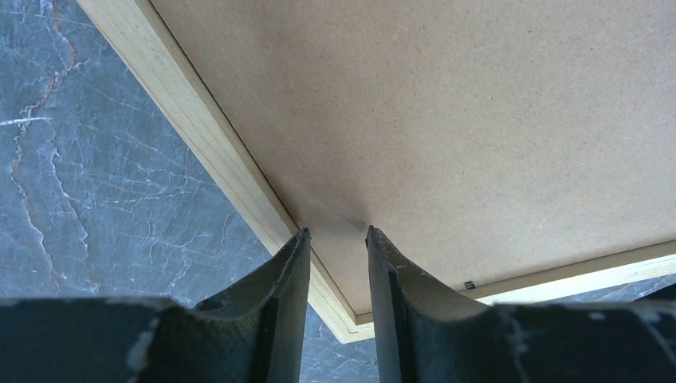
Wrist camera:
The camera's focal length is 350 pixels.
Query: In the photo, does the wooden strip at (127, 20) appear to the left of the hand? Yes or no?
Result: yes
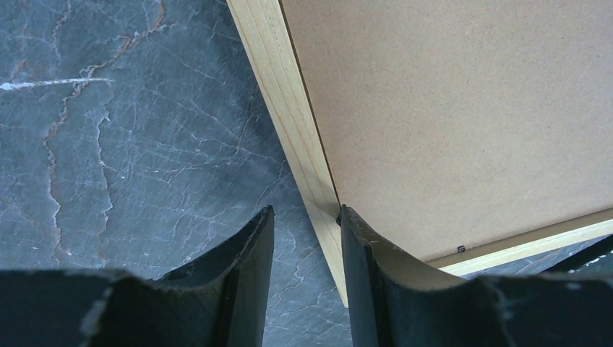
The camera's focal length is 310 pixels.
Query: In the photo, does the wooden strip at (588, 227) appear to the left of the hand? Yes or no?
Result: no
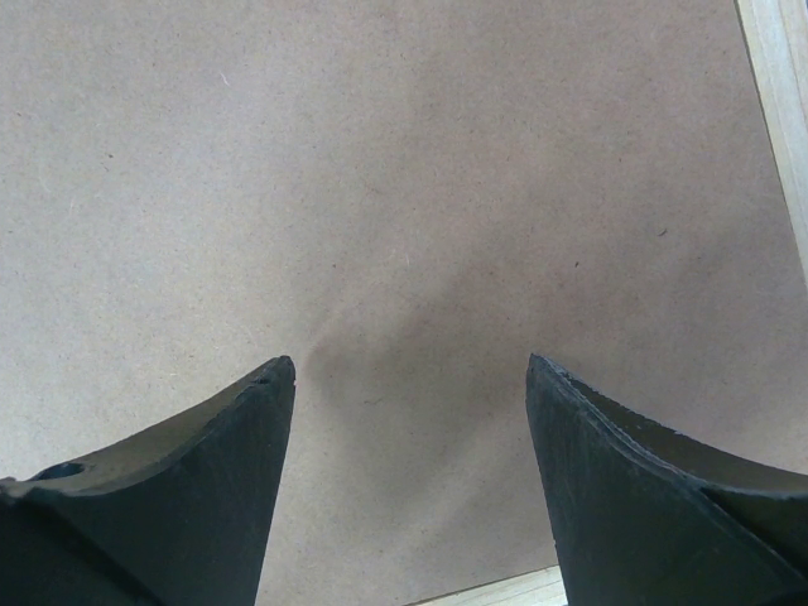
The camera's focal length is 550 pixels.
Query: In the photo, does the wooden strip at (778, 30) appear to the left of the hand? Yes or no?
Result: no
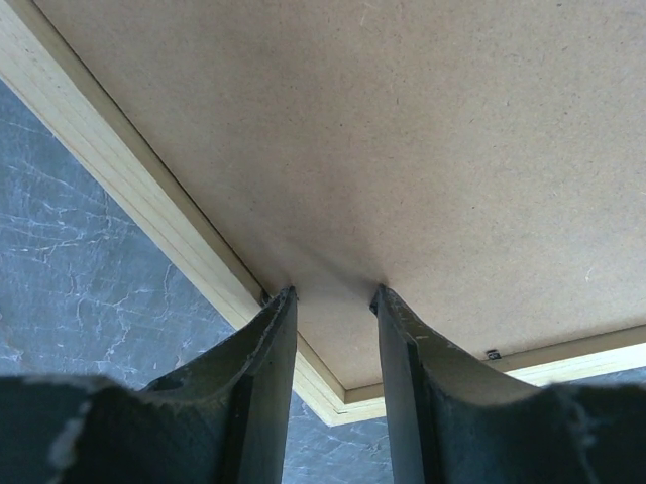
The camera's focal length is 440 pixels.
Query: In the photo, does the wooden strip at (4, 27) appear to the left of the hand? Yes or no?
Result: yes
